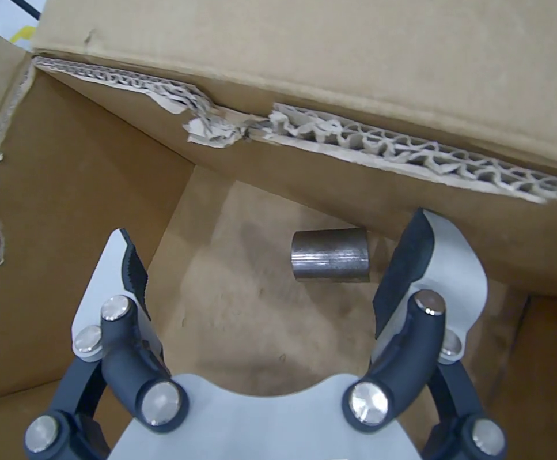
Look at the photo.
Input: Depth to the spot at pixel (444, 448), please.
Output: Approx. 7.1 centimetres.
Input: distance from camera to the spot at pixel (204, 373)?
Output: Approx. 24.5 centimetres.
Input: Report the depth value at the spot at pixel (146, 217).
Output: Approx. 24.7 centimetres.
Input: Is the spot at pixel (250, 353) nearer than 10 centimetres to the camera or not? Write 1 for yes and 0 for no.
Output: 0
